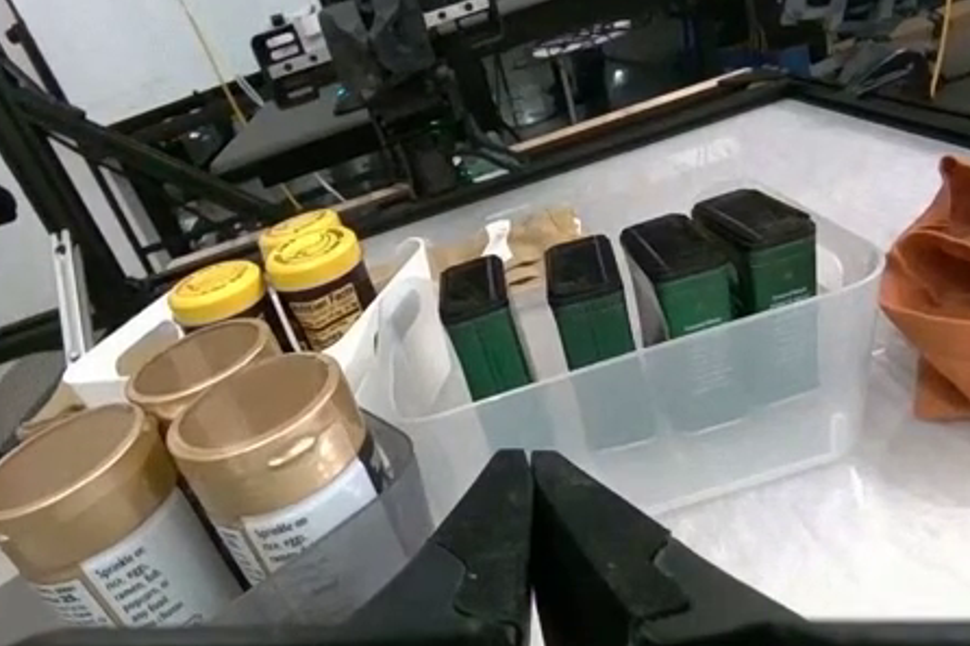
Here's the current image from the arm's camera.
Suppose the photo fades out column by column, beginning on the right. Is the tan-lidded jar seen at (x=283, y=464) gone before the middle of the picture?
No

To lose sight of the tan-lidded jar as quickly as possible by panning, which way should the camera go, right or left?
Right

